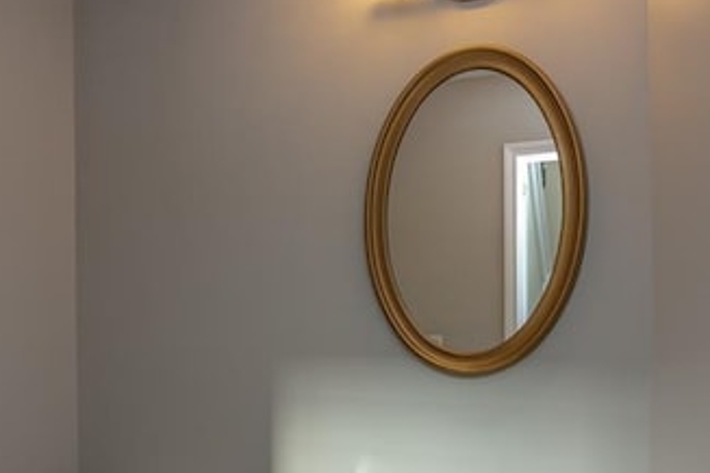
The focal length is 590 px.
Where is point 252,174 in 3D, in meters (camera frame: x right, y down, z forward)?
(-0.29, -0.17, 1.71)

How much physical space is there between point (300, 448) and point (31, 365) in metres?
0.87

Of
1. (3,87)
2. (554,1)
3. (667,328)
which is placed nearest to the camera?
(667,328)

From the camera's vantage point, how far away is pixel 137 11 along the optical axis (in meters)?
1.92

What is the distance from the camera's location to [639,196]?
1321mm

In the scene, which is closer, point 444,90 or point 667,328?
point 667,328

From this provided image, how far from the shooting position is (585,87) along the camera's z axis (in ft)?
4.58

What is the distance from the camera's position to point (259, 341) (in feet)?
5.42

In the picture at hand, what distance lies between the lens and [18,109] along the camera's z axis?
1.80 metres

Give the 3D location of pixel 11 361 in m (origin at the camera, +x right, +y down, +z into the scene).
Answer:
(-1.00, 0.37, 1.69)

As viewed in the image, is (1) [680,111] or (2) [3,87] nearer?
(1) [680,111]

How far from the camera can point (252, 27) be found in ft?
5.79

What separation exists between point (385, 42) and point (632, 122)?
0.64m

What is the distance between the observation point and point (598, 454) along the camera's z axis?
128 centimetres

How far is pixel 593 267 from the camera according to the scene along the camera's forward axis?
1.34 meters

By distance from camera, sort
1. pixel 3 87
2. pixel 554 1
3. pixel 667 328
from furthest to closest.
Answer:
pixel 3 87 → pixel 554 1 → pixel 667 328

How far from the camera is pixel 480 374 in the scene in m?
1.39

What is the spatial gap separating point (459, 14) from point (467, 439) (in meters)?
1.04

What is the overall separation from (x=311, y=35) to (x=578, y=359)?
1.10 meters

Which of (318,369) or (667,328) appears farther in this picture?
(318,369)

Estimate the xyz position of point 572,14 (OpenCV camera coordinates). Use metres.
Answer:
(0.49, -0.50, 1.42)

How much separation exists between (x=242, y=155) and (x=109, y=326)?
0.70 meters

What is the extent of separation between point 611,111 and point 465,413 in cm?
77
